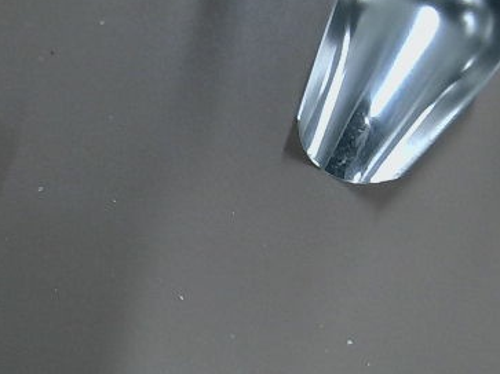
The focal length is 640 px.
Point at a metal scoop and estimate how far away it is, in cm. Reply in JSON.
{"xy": [424, 24], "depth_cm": 35.5}
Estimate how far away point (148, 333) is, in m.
0.375
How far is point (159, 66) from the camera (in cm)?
37.4
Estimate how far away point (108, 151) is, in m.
0.373
